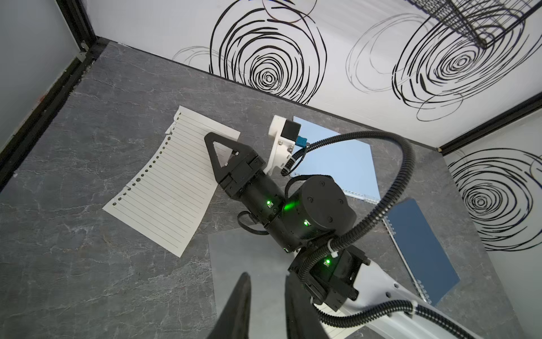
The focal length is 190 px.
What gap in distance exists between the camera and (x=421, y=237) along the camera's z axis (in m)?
0.499

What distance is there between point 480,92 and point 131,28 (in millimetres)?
966

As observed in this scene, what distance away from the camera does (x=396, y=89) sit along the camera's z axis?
566mm

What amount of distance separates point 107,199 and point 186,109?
22.2 cm

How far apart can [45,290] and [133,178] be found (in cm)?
16.3

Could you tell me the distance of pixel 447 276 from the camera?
0.476m

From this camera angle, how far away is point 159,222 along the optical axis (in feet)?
1.020

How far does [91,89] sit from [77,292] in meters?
0.334

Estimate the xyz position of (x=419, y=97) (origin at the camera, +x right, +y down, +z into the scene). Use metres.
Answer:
(0.466, -0.214, 0.588)

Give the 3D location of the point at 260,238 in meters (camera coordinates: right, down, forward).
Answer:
(-0.017, 0.119, 0.358)

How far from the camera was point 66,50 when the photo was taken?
407 mm

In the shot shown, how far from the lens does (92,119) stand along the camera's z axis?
34.4 centimetres

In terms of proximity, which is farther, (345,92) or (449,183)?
(449,183)

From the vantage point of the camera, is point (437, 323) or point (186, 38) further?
point (186, 38)

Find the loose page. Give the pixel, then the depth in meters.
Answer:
(167, 188), 0.338 meters

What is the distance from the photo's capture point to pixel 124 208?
0.992 ft

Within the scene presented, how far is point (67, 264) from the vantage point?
0.254m

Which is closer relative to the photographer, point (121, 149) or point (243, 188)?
point (243, 188)
